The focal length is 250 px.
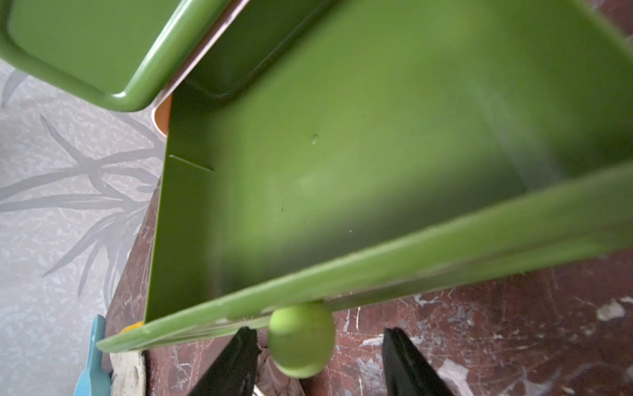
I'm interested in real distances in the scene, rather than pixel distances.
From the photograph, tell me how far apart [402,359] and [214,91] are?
19.8 cm

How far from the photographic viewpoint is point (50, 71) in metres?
0.13

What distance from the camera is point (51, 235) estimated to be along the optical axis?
20.15 inches

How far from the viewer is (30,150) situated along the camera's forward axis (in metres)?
0.49

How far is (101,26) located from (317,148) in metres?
0.12

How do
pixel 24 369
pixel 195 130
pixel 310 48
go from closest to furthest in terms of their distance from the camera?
1. pixel 310 48
2. pixel 195 130
3. pixel 24 369

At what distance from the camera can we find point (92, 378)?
0.37 meters

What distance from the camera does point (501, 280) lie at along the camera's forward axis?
0.456 ft

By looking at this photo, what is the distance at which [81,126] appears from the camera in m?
0.55

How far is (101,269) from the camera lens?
1.861 ft

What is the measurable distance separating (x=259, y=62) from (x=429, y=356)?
0.21 meters

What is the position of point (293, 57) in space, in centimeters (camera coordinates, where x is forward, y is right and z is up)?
(16.1, -1.5, 8.5)

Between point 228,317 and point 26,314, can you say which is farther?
point 26,314

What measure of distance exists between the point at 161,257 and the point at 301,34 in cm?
15.2

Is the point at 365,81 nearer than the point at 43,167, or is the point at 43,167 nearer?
the point at 365,81

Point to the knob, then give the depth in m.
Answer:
(301, 339), 0.080 m

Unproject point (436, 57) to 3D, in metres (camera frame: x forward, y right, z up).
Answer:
(0.101, 0.049, 0.054)

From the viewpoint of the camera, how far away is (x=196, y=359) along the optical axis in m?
0.28
